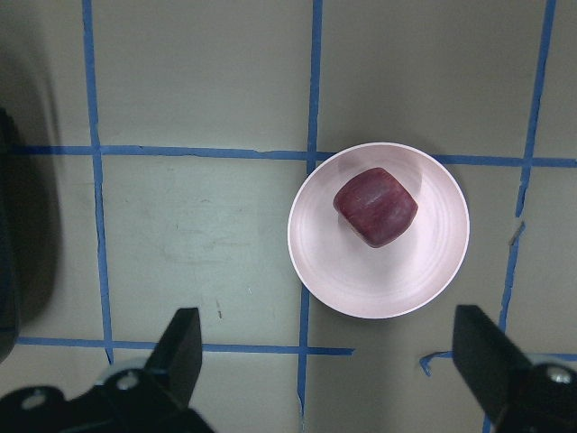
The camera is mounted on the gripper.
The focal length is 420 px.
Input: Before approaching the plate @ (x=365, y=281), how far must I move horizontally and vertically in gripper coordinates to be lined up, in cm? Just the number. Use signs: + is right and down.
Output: (6.3, 10.7)
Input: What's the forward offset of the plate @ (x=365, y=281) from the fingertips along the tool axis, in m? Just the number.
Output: 0.320
